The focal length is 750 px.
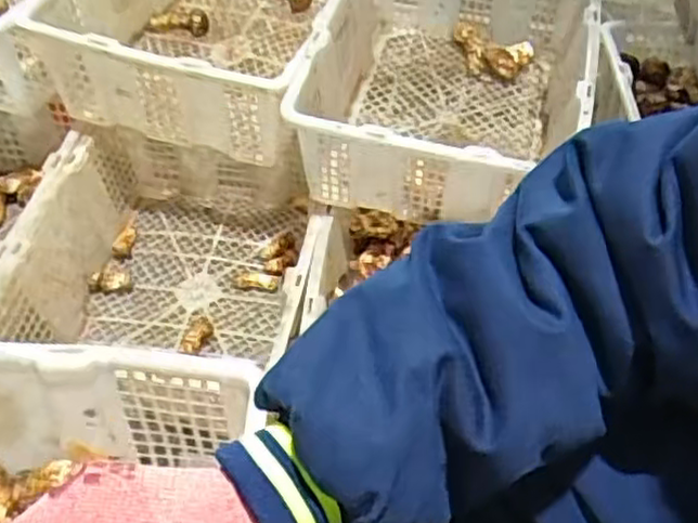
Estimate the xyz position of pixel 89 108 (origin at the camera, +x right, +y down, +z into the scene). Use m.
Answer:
(-0.351, -0.209, 1.065)

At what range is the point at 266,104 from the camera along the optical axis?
3.015 feet

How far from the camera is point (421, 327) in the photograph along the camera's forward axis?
343 millimetres

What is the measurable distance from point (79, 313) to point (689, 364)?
88.6 cm

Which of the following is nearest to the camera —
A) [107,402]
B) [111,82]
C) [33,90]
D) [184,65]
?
[107,402]

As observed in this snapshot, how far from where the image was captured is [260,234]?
1154 mm

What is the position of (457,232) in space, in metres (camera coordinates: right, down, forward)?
(0.056, -0.015, 0.382)

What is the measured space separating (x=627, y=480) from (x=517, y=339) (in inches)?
4.95

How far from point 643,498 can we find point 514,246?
0.159 metres

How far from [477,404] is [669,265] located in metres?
0.105

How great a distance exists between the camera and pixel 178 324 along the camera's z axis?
1052 millimetres

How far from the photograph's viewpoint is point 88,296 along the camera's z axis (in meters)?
1.074

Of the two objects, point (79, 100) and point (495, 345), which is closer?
point (495, 345)

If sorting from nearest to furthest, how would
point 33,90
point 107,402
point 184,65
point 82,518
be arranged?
1. point 82,518
2. point 107,402
3. point 184,65
4. point 33,90

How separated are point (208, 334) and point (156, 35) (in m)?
0.485

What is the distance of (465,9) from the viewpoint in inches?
46.16

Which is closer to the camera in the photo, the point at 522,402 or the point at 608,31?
the point at 522,402

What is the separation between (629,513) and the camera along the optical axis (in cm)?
39.7

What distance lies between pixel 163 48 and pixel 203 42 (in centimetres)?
6.7

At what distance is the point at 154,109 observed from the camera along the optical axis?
1.045 meters

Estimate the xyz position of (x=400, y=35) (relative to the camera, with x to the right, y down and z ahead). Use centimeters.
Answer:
(8.2, -35.4, 116.9)

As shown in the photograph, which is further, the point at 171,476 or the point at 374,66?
the point at 374,66

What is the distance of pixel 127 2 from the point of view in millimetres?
1151
